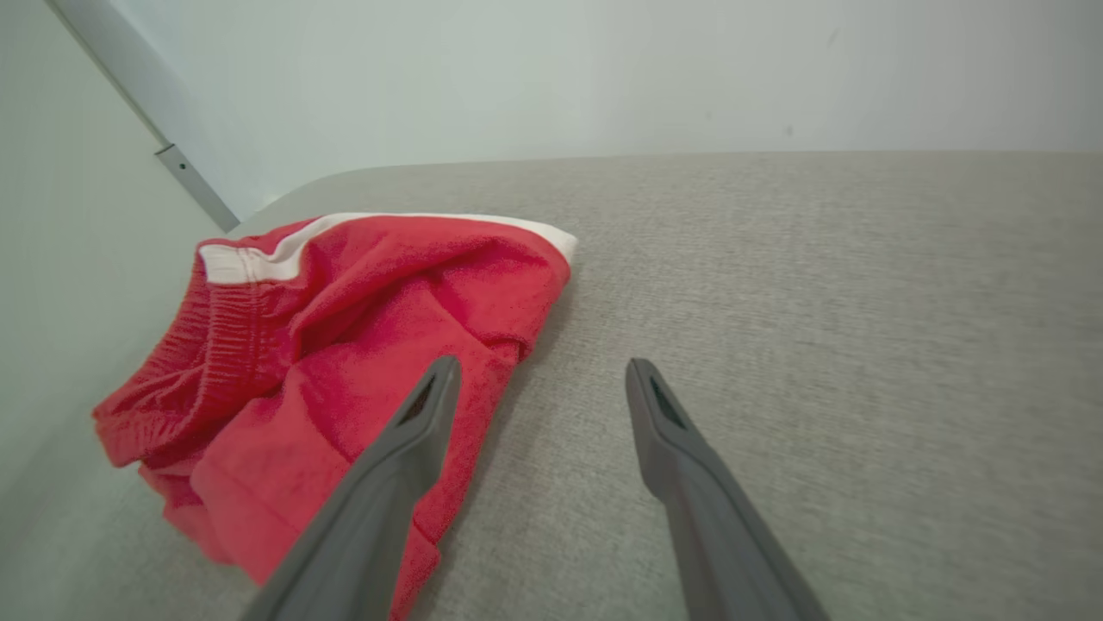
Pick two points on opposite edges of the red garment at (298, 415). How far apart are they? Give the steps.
Actual span ≈ 12.3 cm
Edge pixels: (231, 562), (390, 216)
Span in the image = √((390 - 231)² + (562 - 216)²) = 381 px
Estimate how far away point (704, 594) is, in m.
0.061
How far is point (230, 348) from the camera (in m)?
0.153
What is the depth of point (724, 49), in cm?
44.7
